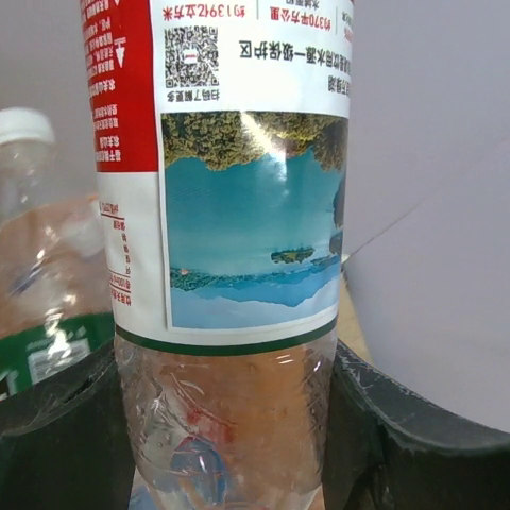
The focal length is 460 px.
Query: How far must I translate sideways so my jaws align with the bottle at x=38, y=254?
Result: Left 86 millimeters.
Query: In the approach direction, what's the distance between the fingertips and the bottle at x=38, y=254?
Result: 53 millimeters.
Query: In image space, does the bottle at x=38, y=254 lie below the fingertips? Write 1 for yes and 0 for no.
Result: 0.
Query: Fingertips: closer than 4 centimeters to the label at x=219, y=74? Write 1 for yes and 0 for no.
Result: 0
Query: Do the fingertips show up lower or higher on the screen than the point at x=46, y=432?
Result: Higher.
